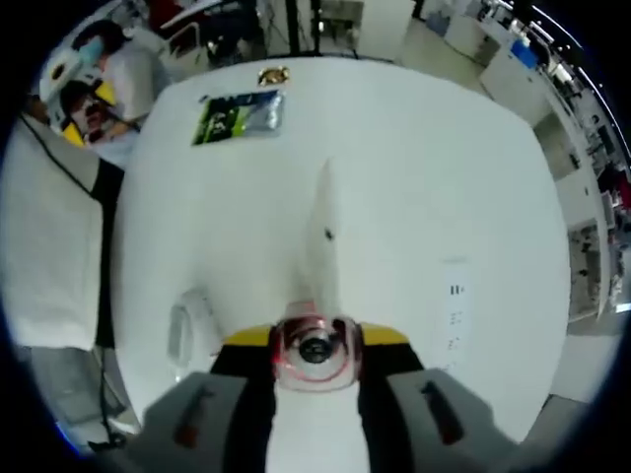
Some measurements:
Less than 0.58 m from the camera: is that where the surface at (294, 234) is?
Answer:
Yep
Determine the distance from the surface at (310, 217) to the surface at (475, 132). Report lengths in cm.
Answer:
Somewhere around 41.2 cm.
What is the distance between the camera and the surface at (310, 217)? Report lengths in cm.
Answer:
Estimated at 26.5 cm.
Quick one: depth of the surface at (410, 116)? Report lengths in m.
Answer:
It's about 0.306 m away.
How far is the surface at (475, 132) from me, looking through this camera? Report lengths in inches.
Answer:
I'd say 12.2 in.
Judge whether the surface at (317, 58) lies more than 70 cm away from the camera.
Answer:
Nope
